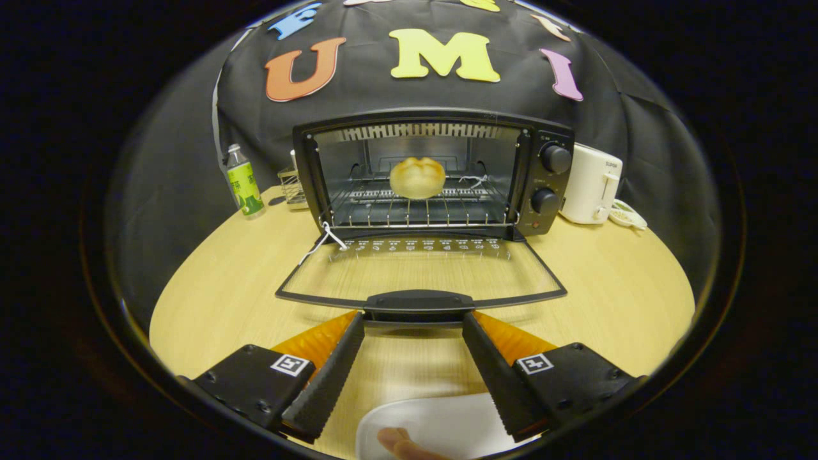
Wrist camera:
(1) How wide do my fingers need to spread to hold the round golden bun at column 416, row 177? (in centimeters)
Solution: Around 6.8 centimeters.
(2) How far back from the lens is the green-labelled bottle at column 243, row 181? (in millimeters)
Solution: Around 321 millimeters.
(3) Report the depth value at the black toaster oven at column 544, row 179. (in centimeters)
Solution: Around 20.6 centimeters.
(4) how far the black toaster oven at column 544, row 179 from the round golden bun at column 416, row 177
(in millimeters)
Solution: Around 155 millimeters.
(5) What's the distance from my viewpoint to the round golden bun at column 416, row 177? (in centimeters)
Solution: Around 23.3 centimeters.
